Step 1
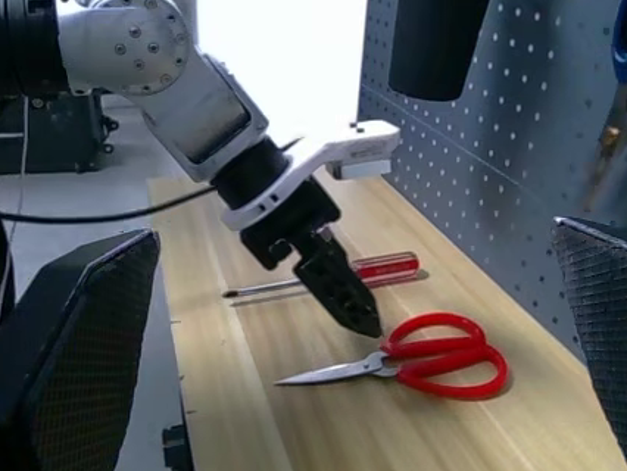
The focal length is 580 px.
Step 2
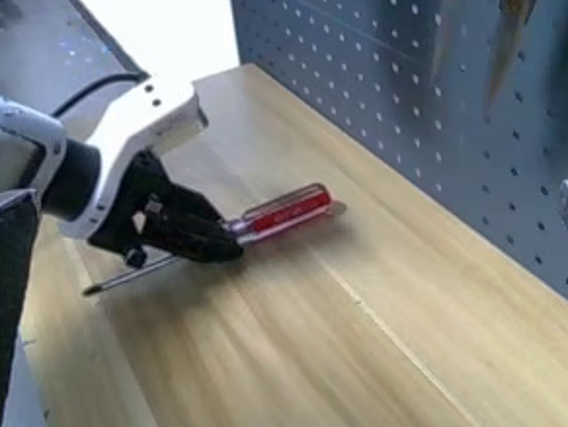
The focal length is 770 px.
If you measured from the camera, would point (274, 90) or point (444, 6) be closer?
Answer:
Point (444, 6) is nearer.
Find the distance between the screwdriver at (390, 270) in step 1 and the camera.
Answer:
Around 554 millimetres.
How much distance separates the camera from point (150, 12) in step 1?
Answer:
301 millimetres, roughly.
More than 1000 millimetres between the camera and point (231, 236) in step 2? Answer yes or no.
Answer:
no
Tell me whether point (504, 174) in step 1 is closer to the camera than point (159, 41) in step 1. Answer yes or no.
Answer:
no
